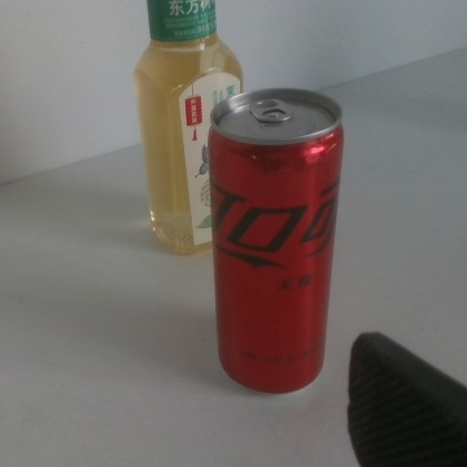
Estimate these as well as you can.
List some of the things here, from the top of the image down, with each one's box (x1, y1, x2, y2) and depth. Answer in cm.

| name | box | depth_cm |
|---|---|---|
| yellow tea bottle | [135, 0, 243, 254] | 35.3 |
| red soda can | [209, 90, 344, 393] | 22.3 |

